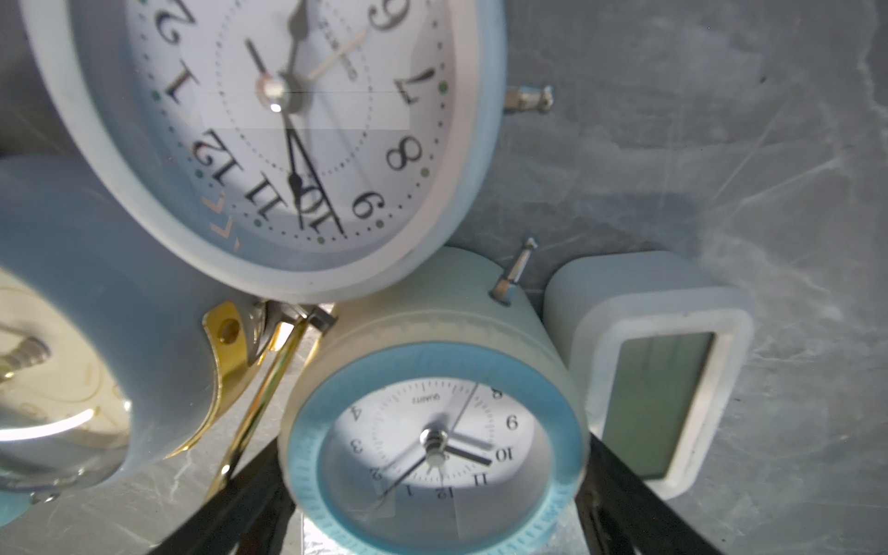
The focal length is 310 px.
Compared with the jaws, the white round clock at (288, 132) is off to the left.
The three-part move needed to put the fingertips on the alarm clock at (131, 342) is 0.07 meters to the left, 0.04 meters up and 0.01 meters back.
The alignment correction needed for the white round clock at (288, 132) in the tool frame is 0.03 meters to the left and 0.08 meters up.
